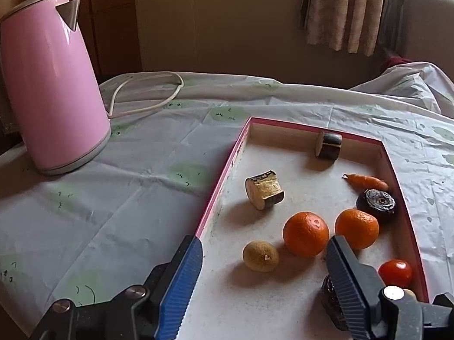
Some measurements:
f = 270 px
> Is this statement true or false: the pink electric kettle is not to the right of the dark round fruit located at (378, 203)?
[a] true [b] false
a
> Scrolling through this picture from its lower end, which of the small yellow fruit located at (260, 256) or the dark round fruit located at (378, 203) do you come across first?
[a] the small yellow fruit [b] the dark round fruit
a
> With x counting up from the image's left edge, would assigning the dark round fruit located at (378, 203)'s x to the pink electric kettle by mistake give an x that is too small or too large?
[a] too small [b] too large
b
